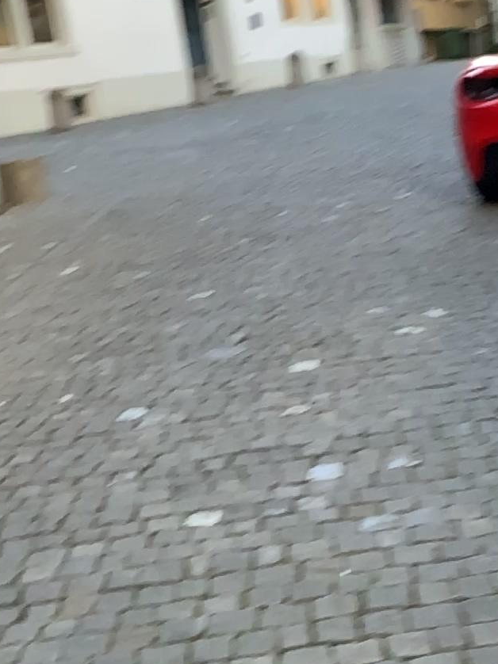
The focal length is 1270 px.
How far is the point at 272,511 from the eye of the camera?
3.67 meters

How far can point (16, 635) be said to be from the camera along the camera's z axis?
3.16m

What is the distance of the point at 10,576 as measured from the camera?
3525 mm

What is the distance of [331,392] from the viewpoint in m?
4.68

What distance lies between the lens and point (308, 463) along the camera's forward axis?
4.00 meters

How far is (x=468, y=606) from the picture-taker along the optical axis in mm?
2914
